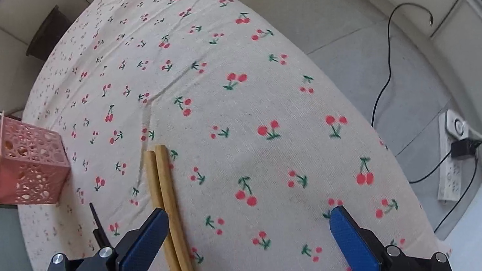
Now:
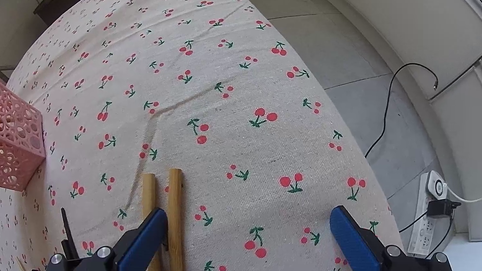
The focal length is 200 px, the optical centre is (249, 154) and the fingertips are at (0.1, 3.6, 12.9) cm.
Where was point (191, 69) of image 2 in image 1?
[171, 59]
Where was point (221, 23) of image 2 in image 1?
[190, 12]
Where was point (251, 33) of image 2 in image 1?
[216, 12]
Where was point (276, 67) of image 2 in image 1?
[241, 35]
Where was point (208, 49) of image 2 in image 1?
[181, 38]
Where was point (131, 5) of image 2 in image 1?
[112, 21]
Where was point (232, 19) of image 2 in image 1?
[199, 5]
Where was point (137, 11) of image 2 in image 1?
[119, 24]
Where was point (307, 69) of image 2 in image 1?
[272, 28]
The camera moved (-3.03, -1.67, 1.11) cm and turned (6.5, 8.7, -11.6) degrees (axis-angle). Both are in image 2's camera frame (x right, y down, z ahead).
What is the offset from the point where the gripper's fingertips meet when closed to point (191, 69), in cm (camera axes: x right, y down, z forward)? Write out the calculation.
In image 1: (171, 59)
Lens distortion: too large to triangulate
Estimated depth ≈ 13.8 cm
Right of the camera ≈ -4.4 cm
Down from the camera ≈ -6.5 cm
Offset = (right, down, depth) − fingertips = (-4.4, -6.5, 13.8) − (0.1, 3.6, 12.9) = (-4.5, -10.1, 0.9) cm
Between the fingers? no
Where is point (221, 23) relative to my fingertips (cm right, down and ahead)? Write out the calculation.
In image 1: (190, 12)
Lens distortion: too large to triangulate
Estimated depth ≈ 15.4 cm
Right of the camera ≈ -2.5 cm
Down from the camera ≈ -12.1 cm
Offset = (right, down, depth) − fingertips = (-2.5, -12.1, 15.4) − (0.1, 3.6, 12.9) = (-2.6, -15.7, 2.5) cm
Between the fingers? no
